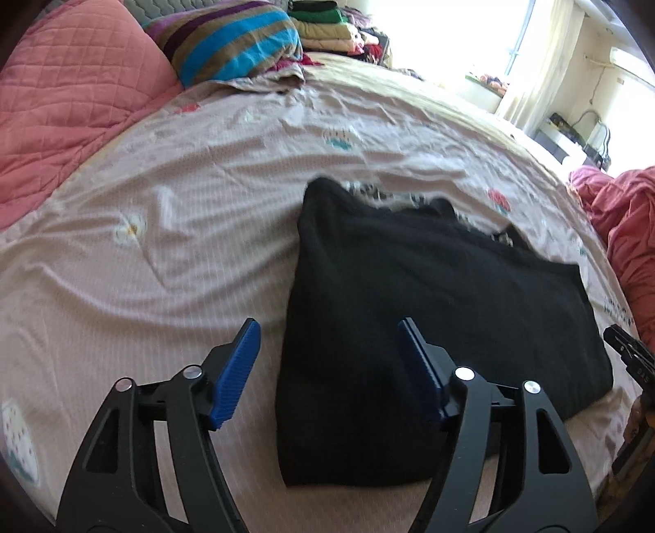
Input: which is deeper the bedsheet near 184,246 or the point at 439,253
Answer in JSON.
Output: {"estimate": "point at 439,253"}
Input: which is deeper the point at 239,444 or the point at 192,156
Answer in JSON.
Output: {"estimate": "point at 192,156"}
Input: which is deeper the point at 429,296 or the point at 453,201
Answer in JSON.
Output: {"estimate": "point at 453,201"}
Input: which is deeper the point at 413,266 or the point at 346,346
Answer in JSON.
Output: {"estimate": "point at 413,266"}
Input: Can you estimate how far the point at 346,346 is from the bedsheet near 184,246 (centimeters)? A rough figure will do. Answer in JSON.
Output: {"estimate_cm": 14}
